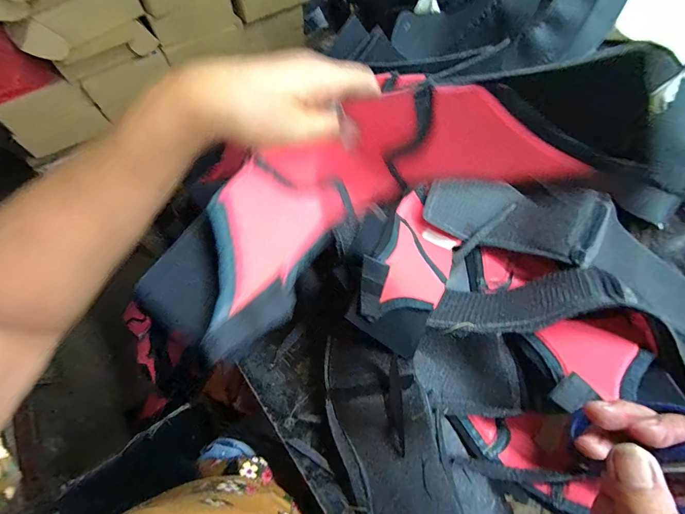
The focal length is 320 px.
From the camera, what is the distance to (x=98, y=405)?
3.563ft

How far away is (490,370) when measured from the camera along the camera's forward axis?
343 millimetres

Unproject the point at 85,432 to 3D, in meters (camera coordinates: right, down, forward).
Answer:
(-0.843, 0.576, 1.056)

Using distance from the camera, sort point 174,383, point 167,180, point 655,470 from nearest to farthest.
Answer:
point 655,470
point 167,180
point 174,383

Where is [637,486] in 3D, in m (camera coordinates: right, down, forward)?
(0.136, 0.106, 0.148)

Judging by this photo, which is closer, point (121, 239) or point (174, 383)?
point (121, 239)

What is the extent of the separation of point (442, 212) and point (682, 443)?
1.003ft

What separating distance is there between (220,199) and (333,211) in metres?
0.100

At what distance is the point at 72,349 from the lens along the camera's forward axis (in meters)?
1.094

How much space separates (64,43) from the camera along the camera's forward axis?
2.281 feet

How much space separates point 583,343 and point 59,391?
4.740 feet

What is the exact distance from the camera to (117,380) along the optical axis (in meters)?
1.113

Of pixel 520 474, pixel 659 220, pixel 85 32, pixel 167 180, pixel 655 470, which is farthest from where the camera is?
pixel 85 32

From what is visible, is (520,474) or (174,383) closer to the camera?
(520,474)

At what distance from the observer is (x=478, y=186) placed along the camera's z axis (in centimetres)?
42.6

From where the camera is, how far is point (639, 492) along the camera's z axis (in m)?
0.148

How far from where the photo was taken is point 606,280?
0.967ft

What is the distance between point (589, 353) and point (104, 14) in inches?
41.59

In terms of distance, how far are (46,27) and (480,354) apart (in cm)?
100.7

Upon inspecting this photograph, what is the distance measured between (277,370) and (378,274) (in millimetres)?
170

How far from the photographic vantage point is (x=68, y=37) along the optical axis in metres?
0.693

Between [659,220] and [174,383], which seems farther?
[174,383]

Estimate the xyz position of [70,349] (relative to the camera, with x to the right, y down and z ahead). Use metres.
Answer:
(-0.921, 0.313, 1.090)
